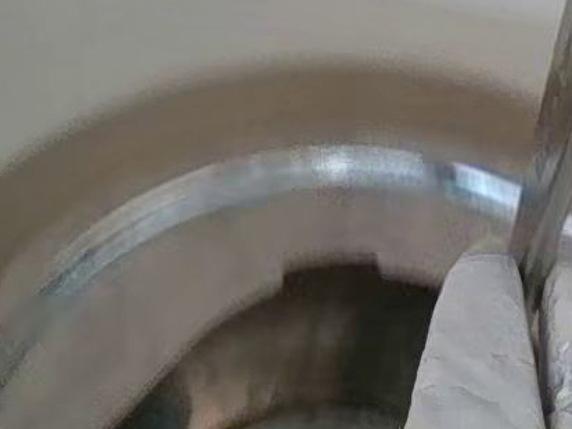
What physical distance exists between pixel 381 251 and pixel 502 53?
0.11 m

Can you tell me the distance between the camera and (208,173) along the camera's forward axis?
310mm

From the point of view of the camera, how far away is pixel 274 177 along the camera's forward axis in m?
0.31

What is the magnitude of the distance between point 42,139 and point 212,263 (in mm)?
73

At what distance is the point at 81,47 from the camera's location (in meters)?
0.34

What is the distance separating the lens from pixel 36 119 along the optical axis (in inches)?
12.71

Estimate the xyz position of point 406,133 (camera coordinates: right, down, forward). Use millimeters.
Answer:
(44, -29, 324)

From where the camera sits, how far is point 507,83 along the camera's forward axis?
34.2 centimetres

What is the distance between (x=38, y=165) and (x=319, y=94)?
0.320 ft

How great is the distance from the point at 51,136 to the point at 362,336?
0.12 meters

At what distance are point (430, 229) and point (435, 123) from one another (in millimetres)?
45

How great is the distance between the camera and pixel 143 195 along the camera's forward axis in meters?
0.30

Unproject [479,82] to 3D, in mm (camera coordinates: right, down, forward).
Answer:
(73, -50, 340)

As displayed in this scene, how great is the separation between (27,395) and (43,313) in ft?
0.08

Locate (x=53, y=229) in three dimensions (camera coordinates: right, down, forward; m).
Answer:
(-0.070, 0.006, 0.296)

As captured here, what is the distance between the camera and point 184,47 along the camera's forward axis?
0.34m

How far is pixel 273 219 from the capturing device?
0.30 m

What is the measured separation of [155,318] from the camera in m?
0.28
